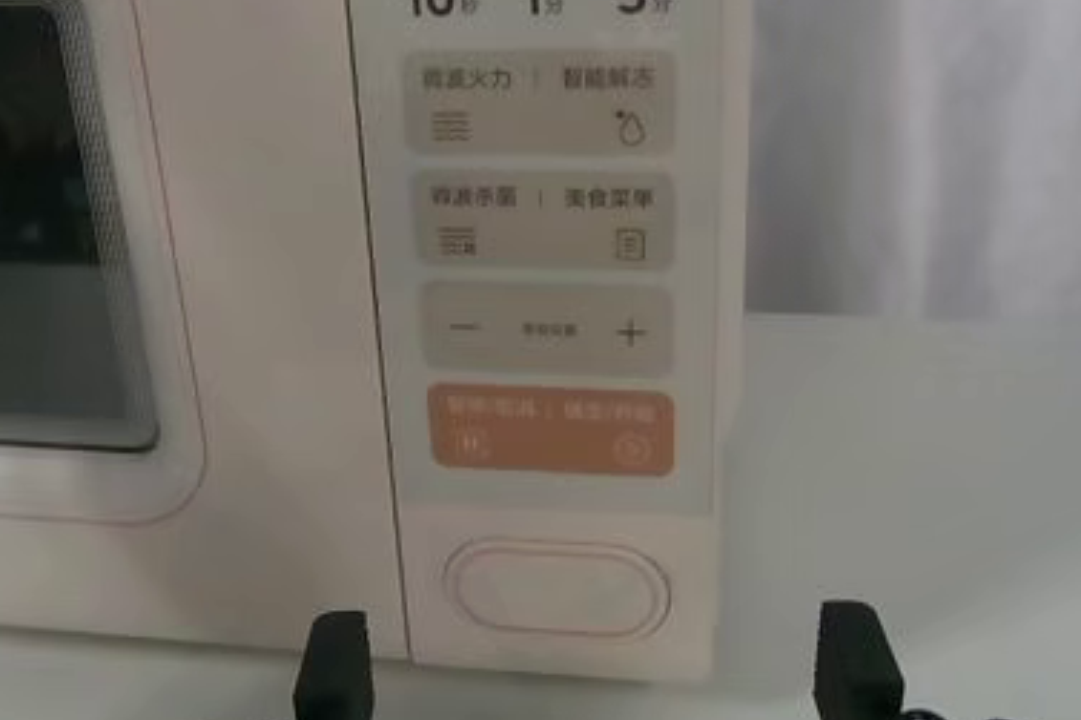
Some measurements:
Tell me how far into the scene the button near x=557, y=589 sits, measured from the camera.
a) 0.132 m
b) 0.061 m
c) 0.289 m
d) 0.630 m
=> c
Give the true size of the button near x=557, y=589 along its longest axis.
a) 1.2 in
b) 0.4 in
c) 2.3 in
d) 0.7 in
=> c
